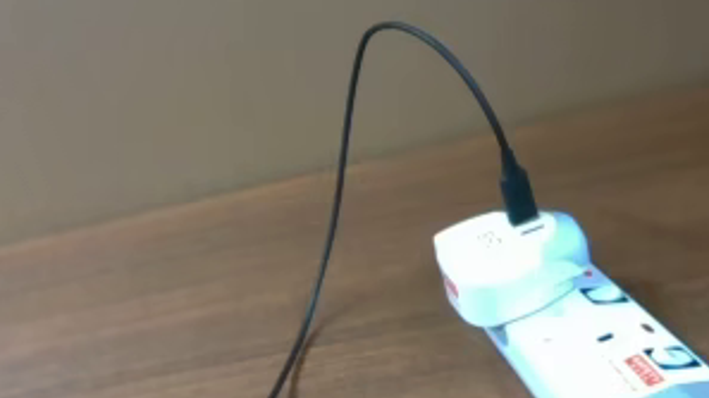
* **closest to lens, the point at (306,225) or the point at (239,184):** the point at (306,225)
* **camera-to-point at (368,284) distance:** 47 cm
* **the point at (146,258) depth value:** 58 cm
